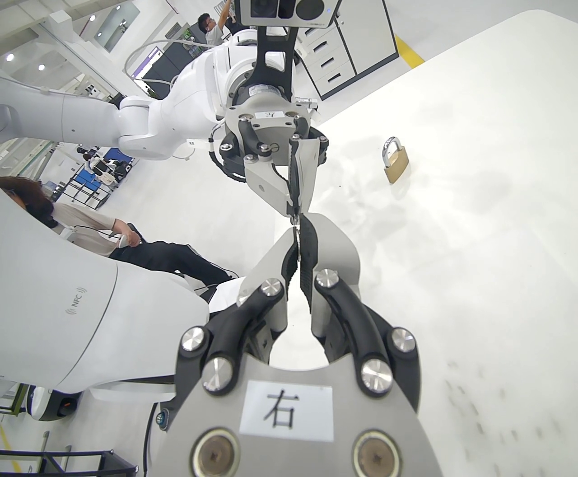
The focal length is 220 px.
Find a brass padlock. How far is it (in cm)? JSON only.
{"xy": [395, 161], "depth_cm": 31.0}
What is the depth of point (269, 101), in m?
0.186
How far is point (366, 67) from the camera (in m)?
1.844
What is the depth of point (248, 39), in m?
0.252
